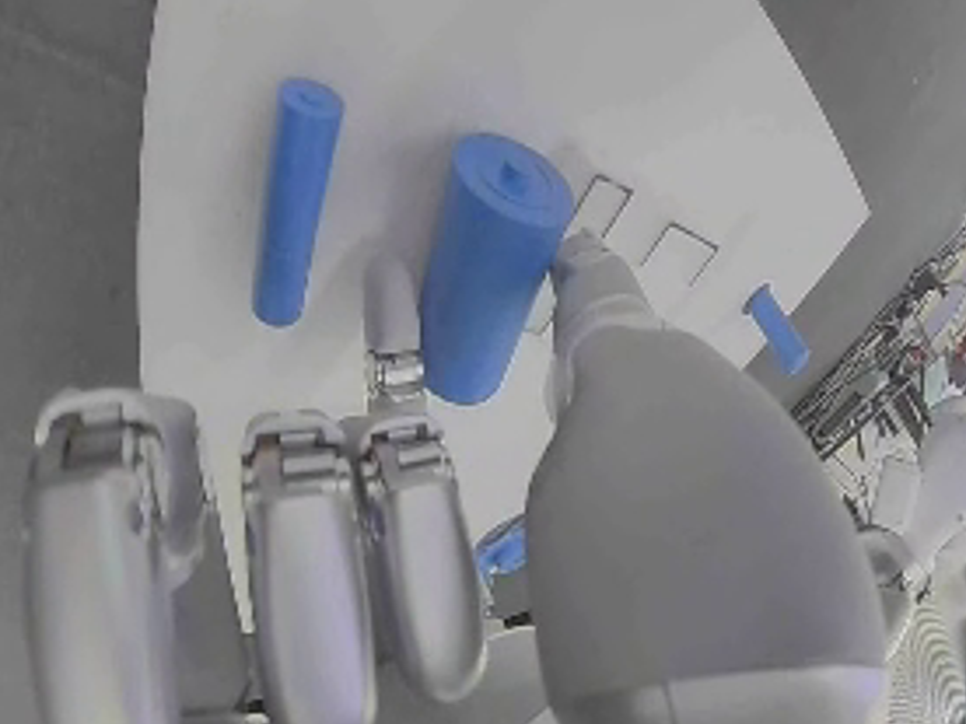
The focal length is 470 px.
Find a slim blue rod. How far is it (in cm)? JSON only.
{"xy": [295, 197], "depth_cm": 9.5}
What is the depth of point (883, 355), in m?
0.631
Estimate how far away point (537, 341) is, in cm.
20.3
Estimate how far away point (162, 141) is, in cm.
8.5
